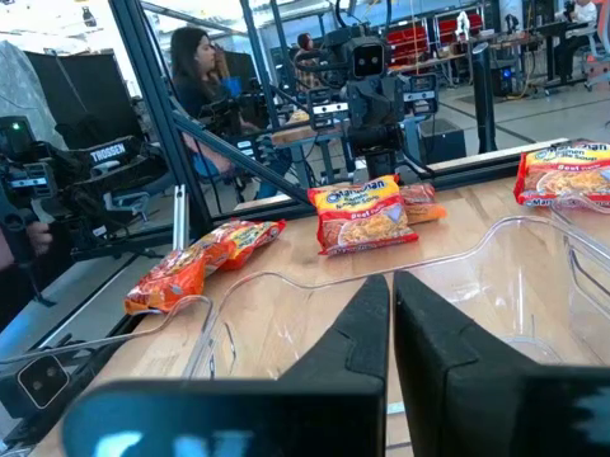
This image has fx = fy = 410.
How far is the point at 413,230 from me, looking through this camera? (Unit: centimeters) 59.0
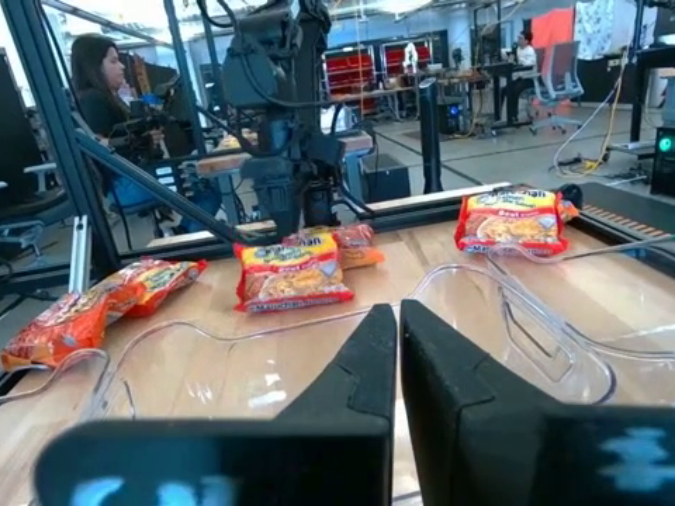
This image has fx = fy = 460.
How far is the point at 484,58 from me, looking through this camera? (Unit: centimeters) 492.5
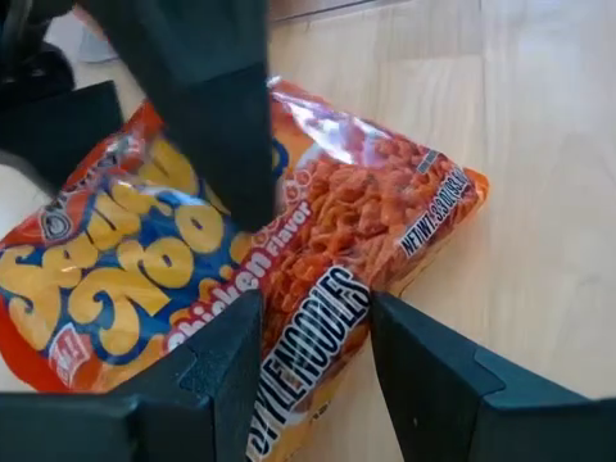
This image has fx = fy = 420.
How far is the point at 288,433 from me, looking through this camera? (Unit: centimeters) 9.9
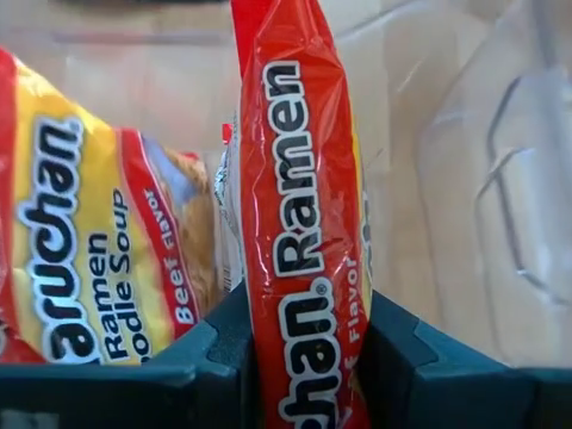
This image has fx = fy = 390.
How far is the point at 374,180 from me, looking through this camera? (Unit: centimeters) 22.7
